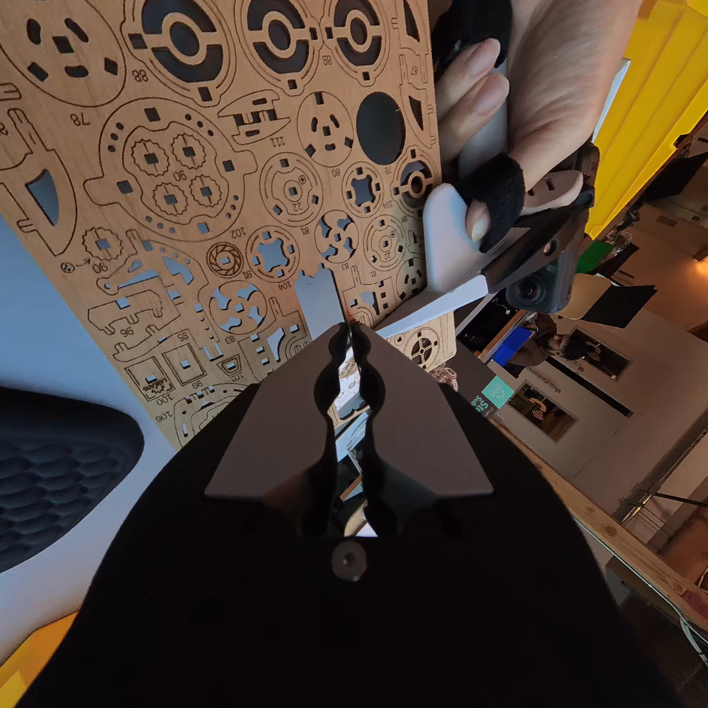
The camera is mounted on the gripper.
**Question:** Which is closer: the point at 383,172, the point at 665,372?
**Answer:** the point at 383,172

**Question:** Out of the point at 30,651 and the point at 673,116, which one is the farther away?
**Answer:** the point at 673,116

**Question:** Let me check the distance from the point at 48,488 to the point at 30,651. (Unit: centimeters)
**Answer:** 24.8 cm

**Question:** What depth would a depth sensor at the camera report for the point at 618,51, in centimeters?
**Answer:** 12.1 cm

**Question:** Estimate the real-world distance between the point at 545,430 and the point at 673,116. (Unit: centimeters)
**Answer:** 475.8 cm

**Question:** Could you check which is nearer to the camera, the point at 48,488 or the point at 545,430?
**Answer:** the point at 48,488

